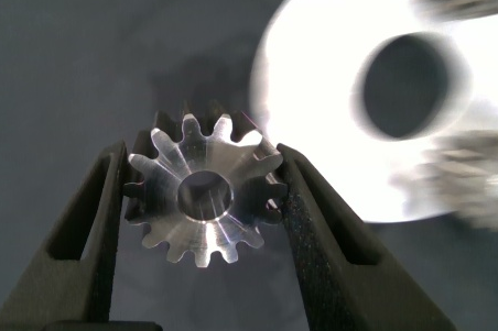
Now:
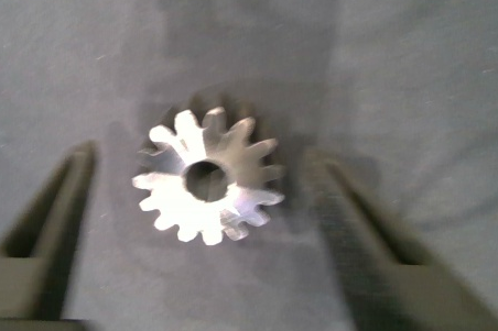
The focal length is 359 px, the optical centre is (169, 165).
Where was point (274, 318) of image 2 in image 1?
out of view
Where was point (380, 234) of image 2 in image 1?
on the gripper
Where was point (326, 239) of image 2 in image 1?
on the gripper
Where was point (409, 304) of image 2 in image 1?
on the gripper
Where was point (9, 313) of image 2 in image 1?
on the gripper
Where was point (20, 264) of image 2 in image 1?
on the gripper
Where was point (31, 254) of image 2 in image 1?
on the gripper
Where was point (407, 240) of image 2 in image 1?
on the gripper
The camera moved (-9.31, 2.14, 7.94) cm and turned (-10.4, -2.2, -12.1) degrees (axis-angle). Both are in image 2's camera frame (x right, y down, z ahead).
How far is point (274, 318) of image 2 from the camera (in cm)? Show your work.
In image 1: out of view, so can't triangulate
Depth by eye: about 17.9 cm
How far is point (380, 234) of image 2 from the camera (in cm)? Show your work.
In image 1: it moves with the camera, so can't triangulate
Depth by eye: about 8.6 cm
